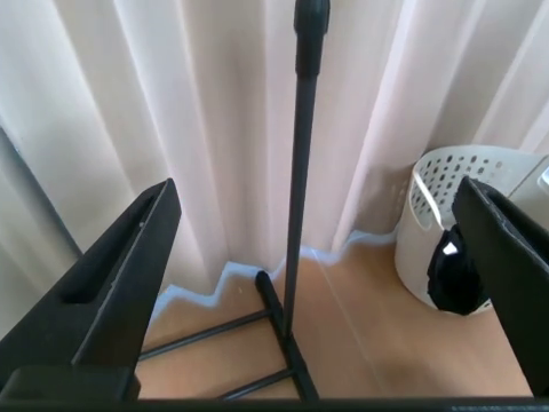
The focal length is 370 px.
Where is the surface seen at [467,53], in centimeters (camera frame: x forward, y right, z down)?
(75.9, 40.2, -32.0)

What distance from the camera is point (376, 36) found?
0.63 meters

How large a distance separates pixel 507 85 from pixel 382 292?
0.62 meters

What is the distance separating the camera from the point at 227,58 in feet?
1.98

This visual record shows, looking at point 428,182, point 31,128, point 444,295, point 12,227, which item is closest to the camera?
point 31,128

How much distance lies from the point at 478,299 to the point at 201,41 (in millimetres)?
713

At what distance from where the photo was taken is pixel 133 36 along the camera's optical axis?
0.49 metres

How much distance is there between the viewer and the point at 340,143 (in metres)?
0.82

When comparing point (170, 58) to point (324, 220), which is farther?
point (324, 220)

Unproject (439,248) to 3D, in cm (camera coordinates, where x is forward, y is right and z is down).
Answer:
(75.4, 33.9, 8.8)

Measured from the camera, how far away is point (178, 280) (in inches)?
39.07

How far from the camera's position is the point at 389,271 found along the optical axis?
111.6 cm

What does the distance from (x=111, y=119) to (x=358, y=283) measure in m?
0.79

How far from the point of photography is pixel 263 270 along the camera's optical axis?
1077 millimetres

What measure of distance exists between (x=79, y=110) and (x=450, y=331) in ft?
3.28

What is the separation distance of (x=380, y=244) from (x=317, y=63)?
2.897 feet

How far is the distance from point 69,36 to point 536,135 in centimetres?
116.8

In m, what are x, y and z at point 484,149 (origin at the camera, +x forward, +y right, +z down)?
(1.005, 0.579, -0.157)

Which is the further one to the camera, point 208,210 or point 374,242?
point 374,242

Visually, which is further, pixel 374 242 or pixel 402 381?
pixel 374 242

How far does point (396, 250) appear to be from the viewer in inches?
42.92

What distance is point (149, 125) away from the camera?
584 mm

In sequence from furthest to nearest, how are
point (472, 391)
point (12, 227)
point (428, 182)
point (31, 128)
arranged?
point (428, 182), point (472, 391), point (12, 227), point (31, 128)
